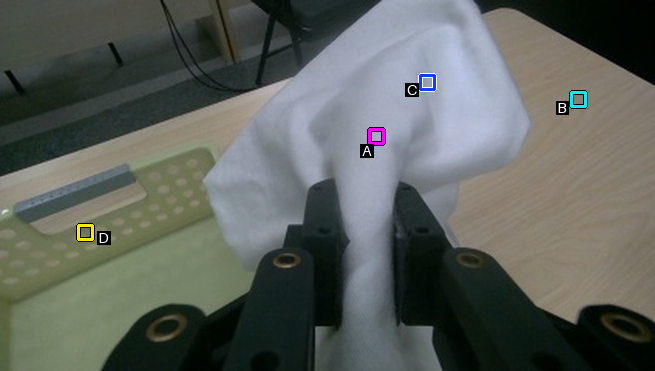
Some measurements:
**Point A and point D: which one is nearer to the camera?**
Going with point A.

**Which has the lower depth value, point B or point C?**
Closer: point C

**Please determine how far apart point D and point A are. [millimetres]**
roughly 277 mm

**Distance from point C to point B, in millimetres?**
Best guess: 402 mm.

